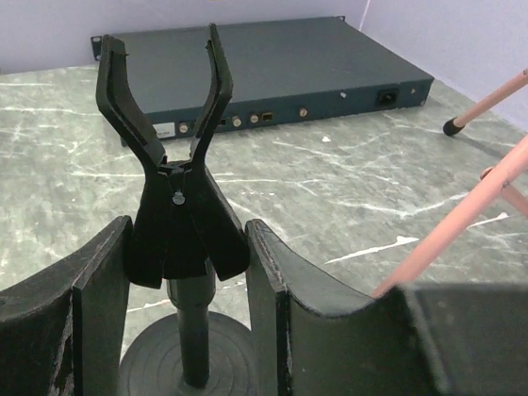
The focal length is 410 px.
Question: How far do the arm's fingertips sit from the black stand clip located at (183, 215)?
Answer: 2.7 cm.

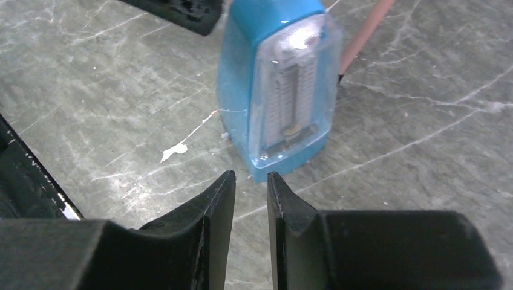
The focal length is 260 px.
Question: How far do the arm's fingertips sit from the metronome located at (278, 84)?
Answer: 5.3 cm.

